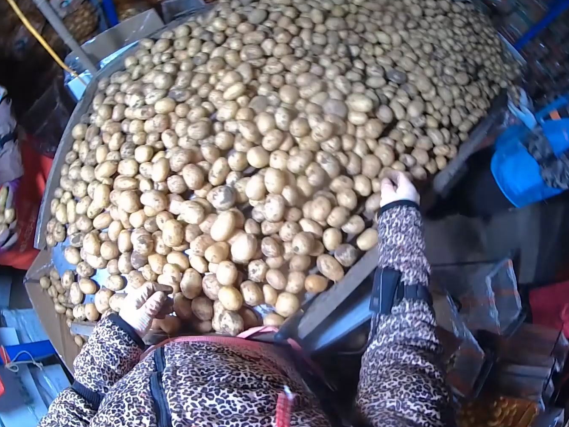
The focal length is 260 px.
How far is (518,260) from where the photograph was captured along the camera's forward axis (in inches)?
58.13

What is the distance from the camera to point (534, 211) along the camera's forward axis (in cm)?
142.5

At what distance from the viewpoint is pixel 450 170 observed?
1.945ft

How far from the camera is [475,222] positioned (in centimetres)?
143.6

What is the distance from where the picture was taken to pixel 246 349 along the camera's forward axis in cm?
38.7

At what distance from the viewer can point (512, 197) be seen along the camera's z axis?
0.790m

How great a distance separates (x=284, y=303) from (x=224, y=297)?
12.2 cm

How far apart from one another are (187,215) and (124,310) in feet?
0.747

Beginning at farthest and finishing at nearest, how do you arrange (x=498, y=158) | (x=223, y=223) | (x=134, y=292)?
1. (x=498, y=158)
2. (x=223, y=223)
3. (x=134, y=292)

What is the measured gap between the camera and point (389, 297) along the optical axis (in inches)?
13.74

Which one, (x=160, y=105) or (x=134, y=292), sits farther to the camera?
(x=160, y=105)

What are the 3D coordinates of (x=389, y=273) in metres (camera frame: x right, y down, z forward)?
(0.153, 0.088, 0.355)

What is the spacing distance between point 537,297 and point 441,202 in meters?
0.975

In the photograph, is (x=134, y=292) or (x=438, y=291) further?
(x=438, y=291)

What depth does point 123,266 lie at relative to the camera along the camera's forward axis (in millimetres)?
489

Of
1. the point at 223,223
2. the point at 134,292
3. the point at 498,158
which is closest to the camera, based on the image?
the point at 134,292

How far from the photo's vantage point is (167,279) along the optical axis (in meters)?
0.474

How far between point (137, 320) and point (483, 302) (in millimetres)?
1063

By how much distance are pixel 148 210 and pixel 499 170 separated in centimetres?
124.0

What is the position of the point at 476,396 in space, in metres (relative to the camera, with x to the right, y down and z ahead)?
(0.654, 0.643, 0.556)

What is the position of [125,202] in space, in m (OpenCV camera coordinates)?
(-0.347, -0.029, 0.493)

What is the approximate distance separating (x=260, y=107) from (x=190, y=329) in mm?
535
